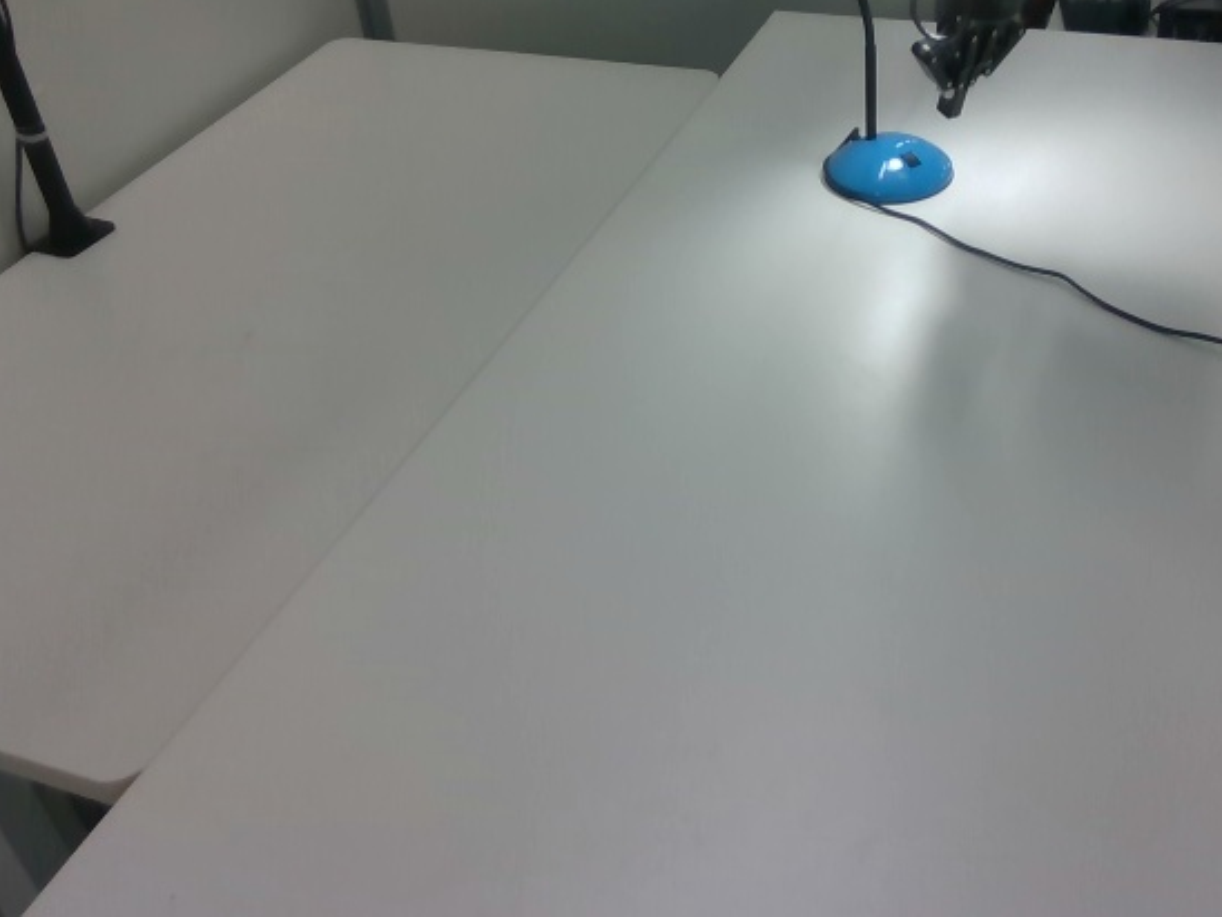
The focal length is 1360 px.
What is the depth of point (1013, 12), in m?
1.265
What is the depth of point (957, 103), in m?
1.363
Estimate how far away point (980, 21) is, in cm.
126.2
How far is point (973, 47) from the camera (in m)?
1.299
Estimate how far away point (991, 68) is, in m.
1.350
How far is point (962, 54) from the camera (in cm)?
131.1
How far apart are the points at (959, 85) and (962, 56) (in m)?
0.036
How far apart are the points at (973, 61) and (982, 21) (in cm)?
6.1
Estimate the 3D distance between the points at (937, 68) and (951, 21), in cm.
4.6
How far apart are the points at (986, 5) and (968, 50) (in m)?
0.058
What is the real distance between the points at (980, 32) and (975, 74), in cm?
5.2
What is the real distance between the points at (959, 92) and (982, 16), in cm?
10.6
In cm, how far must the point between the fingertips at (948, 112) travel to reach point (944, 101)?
2.4
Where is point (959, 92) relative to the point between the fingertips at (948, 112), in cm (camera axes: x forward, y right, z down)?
-3.2, 0.5, -1.4
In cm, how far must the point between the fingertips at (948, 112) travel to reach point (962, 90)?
3.7
